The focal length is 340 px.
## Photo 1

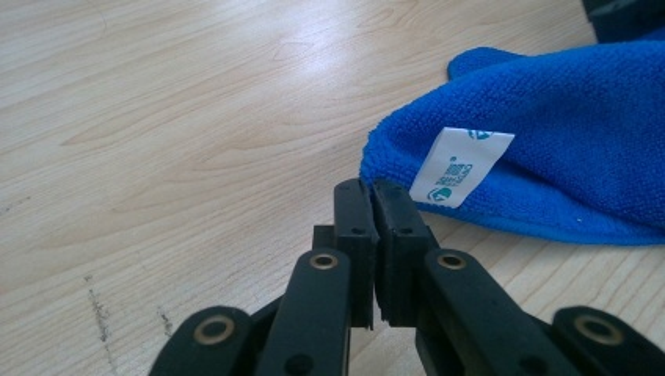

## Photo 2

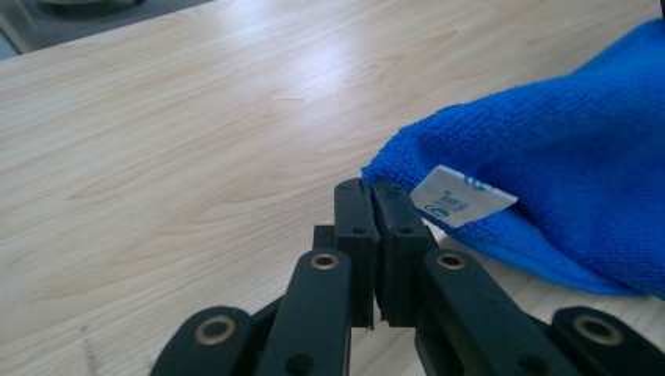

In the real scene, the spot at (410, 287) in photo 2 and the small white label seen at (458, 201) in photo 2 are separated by 44 millimetres, point to point.
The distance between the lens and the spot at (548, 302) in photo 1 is 139 millimetres.
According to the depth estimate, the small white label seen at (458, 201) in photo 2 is 111 millimetres from the camera.
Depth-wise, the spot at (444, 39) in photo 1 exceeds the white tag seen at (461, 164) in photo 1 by 129 millimetres.
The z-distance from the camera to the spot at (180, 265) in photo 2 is 170 millimetres.
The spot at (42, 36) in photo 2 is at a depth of 1371 millimetres.
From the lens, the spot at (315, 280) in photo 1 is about 66 millimetres away.
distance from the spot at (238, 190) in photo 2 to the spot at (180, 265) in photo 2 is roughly 52 millimetres
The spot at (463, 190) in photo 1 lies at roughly 120 millimetres from the camera.
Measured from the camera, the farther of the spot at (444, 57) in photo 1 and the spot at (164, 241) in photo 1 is the spot at (444, 57) in photo 1.
